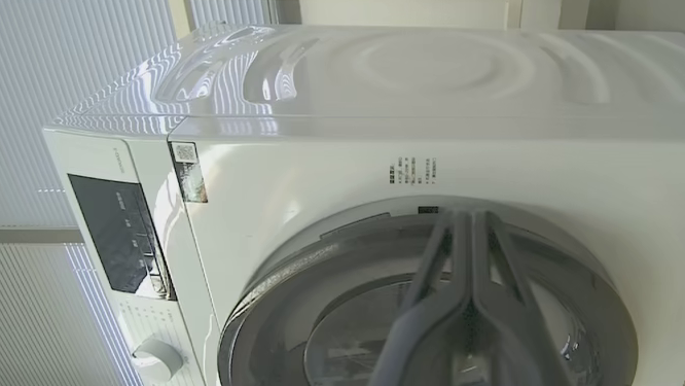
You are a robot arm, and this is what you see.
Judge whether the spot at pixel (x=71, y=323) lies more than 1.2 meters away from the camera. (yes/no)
yes
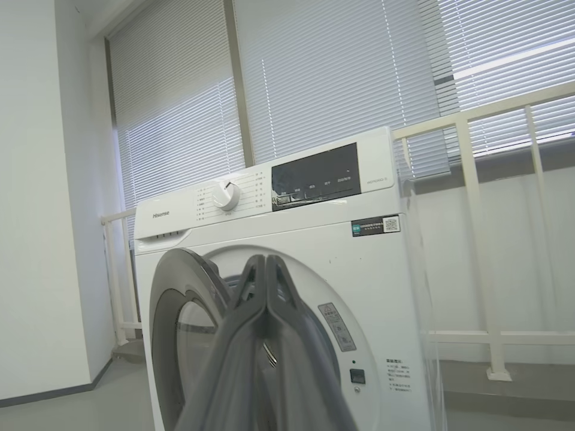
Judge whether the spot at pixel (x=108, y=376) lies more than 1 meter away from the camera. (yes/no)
yes
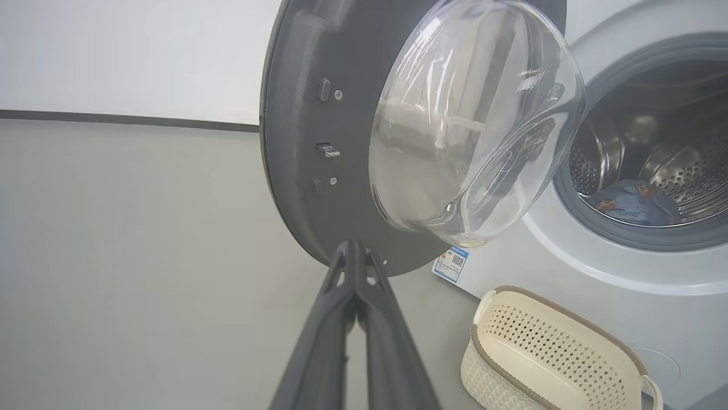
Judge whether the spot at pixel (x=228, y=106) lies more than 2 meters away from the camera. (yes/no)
no
